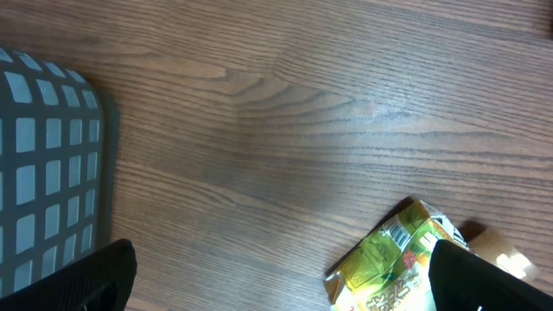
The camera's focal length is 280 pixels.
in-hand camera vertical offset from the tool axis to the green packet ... 5.7 in down
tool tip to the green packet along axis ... 4.3 in
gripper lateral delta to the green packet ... 3.6 in right
